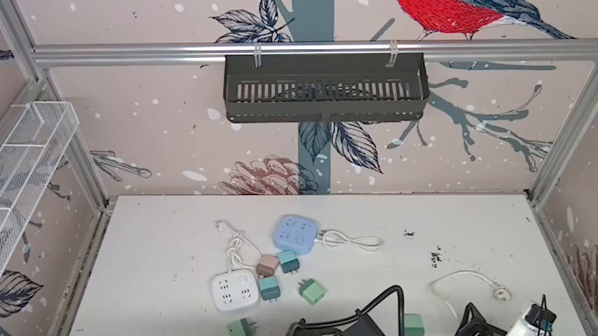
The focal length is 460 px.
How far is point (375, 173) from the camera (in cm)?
123.1
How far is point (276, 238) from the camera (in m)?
1.125
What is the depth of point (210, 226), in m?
1.183
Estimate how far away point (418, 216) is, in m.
1.180
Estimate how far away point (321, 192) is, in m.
1.277
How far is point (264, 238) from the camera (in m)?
1.138
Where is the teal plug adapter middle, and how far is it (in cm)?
(270, 289), 102.4 cm
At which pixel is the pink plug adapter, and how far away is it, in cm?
(268, 262), 108.0 cm
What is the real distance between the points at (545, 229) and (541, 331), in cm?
60.4
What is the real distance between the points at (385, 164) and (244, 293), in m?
0.513
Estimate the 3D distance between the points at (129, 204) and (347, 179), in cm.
59.4
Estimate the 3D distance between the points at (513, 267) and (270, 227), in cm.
59.1
